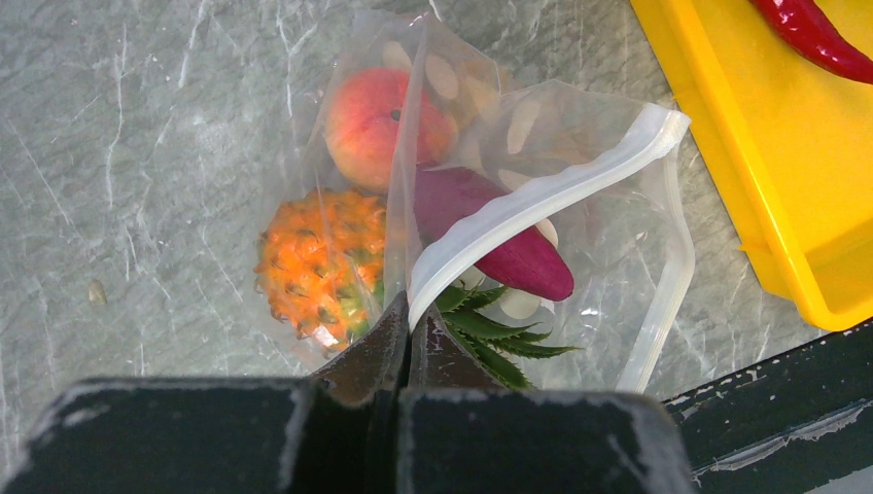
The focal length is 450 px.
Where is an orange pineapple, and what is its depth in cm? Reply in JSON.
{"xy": [322, 239], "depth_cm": 24.4}
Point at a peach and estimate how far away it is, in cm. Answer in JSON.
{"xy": [361, 126], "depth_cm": 26.1}
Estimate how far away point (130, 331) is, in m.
0.34
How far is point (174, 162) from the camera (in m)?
0.33
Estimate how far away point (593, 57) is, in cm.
32.9
